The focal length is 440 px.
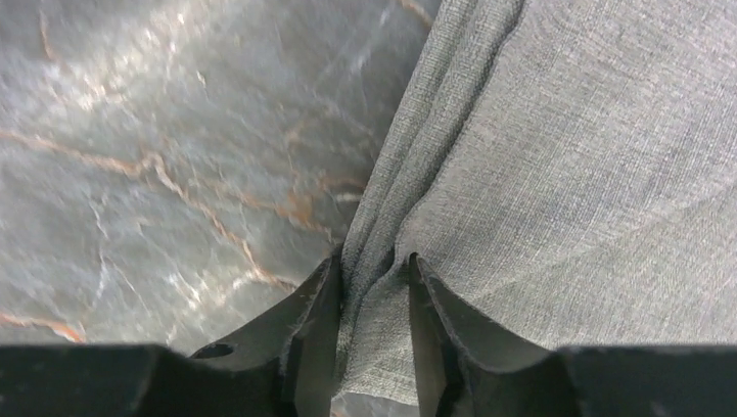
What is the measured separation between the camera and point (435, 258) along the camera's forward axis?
15.6cm

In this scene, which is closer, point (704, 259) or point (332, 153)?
point (332, 153)

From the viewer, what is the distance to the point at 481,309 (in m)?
0.167

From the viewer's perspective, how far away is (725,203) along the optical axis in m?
0.165

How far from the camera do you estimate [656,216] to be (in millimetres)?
160

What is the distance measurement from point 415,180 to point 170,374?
117mm

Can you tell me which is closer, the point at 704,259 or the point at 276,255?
the point at 276,255

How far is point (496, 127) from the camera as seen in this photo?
5.67 inches

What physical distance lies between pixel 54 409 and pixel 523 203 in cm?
14.5

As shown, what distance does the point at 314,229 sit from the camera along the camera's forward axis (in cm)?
14.9

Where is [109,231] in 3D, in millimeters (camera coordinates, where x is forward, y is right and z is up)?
(140, -81, -7)

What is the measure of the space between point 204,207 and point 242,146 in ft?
0.077

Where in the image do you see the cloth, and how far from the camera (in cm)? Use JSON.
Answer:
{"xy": [374, 269], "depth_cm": 15.2}

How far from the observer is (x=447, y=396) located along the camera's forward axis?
6.4 cm

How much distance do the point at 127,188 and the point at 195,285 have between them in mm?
38

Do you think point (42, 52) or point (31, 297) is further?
point (31, 297)

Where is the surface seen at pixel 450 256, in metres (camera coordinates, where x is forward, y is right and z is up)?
(0.156, 0.029, -0.017)

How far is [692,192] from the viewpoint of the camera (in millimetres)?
157
